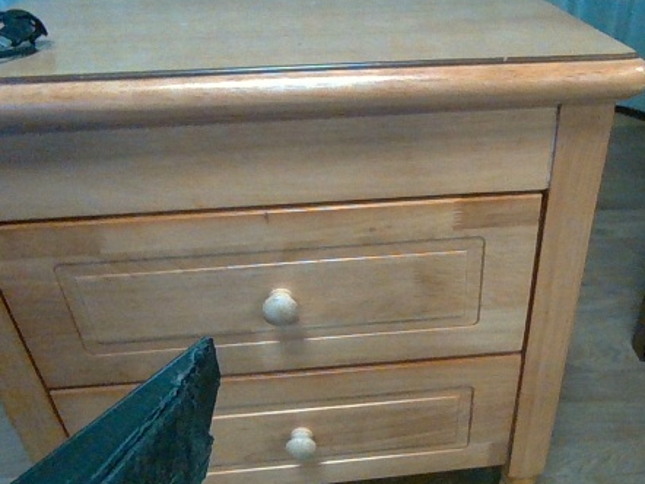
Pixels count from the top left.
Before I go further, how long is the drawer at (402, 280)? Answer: 37.4 cm.
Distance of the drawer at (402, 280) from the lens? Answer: 42.6 cm.
